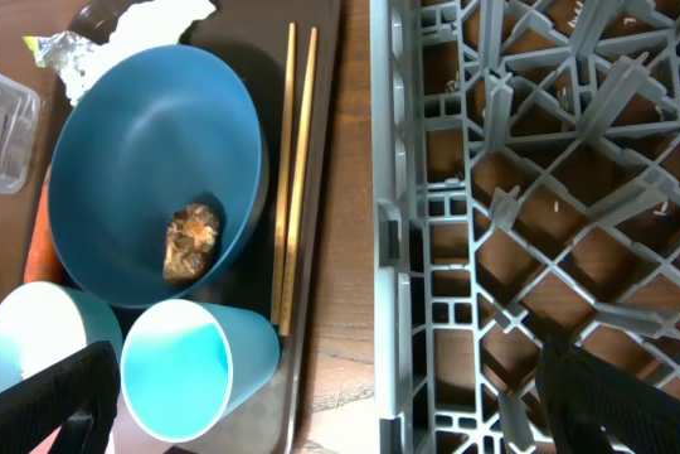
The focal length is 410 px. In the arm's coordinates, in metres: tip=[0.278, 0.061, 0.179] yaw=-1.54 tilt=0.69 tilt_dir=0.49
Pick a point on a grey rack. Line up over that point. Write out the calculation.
Grey rack: at (679, 86)
Where the gripper would land: (404, 337)
Error right in the image: about 0.146 m
Error up in the image: about 0.136 m
Image right, in the arm's axes = (cos(yaw), sin(yaw)) = (cos(-1.54), sin(-1.54)) = (0.031, -1.000)
Image up, in the arm's axes = (-sin(yaw), cos(yaw)) = (1.000, 0.031)
Move = error right * image right + error up * image up = 0.146 * (0.031, -1.000) + 0.136 * (1.000, 0.031) = (0.141, -0.142) m
New position = tip + move = (0.278, 0.061) + (0.141, -0.142) = (0.419, -0.081) m
Length of the move = sqrt(0.141^2 + (-0.142)^2) = 0.200 m
Lined up to begin with (within 0.02 m)? 0.200 >= 0.02, so no
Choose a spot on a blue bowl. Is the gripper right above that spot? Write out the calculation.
Blue bowl: at (161, 149)
Where the gripper would land: (404, 337)
Error right in the image: about -0.226 m
Error up in the image: about 0.146 m
Image right, in the arm's axes = (cos(yaw), sin(yaw)) = (cos(-1.54), sin(-1.54)) = (0.031, -1.000)
Image up, in the arm's axes = (-sin(yaw), cos(yaw)) = (1.000, 0.031)
Move = error right * image right + error up * image up = -0.226 * (0.031, -1.000) + 0.146 * (1.000, 0.031) = (0.139, 0.231) m
New position = tip + move = (0.278, 0.061) + (0.139, 0.231) = (0.417, 0.292) m
Length of the move = sqrt(0.139^2 + 0.231^2) = 0.270 m
Lined up (within 0.02 m)? 0.270 >= 0.02, so no
